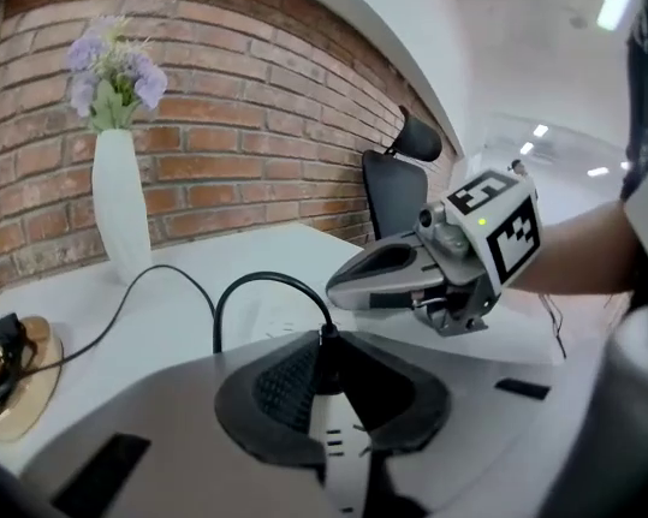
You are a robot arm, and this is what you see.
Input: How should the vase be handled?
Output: Grip it gently and keep it upright
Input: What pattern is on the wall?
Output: The wall has a pattern of reddish-brown bricks with pale mortar lines.
Input: Find the distance between the point at (325, 347) and the camera. (Unit: mm) A rough figure will do. Leave out the unit.
Output: 108
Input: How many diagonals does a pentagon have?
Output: A pentagon has five diagonals.
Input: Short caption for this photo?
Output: Gripper over a white desk with a flower vase
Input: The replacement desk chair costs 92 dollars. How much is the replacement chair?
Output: The replacement chair costs 92 dollars.
